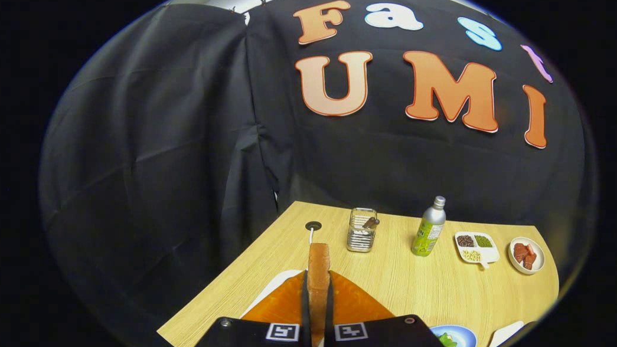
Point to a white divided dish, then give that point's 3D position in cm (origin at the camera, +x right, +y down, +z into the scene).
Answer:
[476,248], at (50.9, 24.1, 37.6)

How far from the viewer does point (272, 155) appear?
3.075 feet

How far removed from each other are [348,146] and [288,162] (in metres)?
0.342

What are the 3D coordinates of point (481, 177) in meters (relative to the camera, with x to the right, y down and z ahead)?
(0.637, -0.009, 0.505)

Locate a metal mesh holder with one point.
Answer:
[361,231]

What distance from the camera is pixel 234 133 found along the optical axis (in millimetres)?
795

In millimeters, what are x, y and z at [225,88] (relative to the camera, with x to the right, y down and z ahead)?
(-362, -435, 713)

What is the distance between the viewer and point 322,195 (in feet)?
3.033

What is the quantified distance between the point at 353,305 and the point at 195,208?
72.8 centimetres

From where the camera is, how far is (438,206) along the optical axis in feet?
1.235

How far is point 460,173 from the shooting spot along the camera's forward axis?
548 mm

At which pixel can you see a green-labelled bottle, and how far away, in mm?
(428, 228), 387 mm

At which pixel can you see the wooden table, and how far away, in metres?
(407,280), 0.349 metres

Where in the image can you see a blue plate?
(461, 340)

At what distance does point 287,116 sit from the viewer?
0.876m

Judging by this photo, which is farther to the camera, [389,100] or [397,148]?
[397,148]

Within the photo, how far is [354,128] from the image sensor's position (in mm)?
719

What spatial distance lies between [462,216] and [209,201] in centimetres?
102.9

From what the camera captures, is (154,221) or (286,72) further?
(286,72)

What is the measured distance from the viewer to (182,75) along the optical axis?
1.681 feet

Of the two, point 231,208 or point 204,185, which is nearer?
point 204,185

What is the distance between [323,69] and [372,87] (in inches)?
8.78
